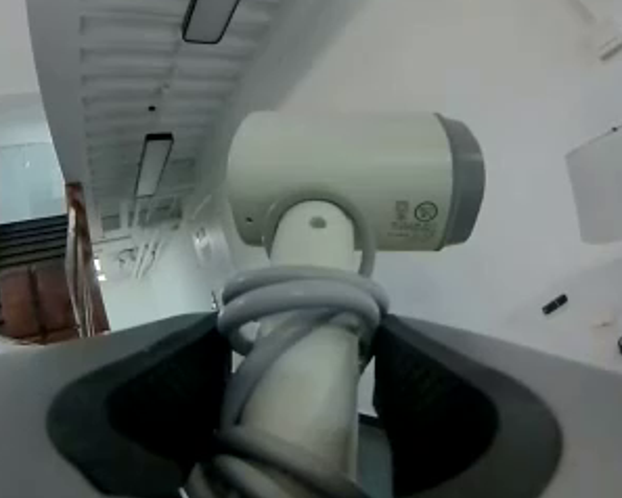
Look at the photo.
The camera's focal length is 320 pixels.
estimated 3D distance, the spot at pixel (x=174, y=55) to the spot at pixel (x=51, y=237) (feet): 12.1
depth order the spot at pixel (x=76, y=84) vs the spot at pixel (x=153, y=116) - farther: spot at pixel (x=153, y=116)
the spot at pixel (x=361, y=86) z distance from camera (feet): 4.3
depth at the spot at pixel (x=174, y=55) (feet): 5.8
point-to-point distance the spot at pixel (x=153, y=116)–the spot at pixel (x=407, y=379) (feet): 9.6
the spot at pixel (x=512, y=80) range from camera (feet): 2.7
d(the spot at pixel (x=512, y=80), the spot at pixel (x=361, y=86)) (feet): 2.3
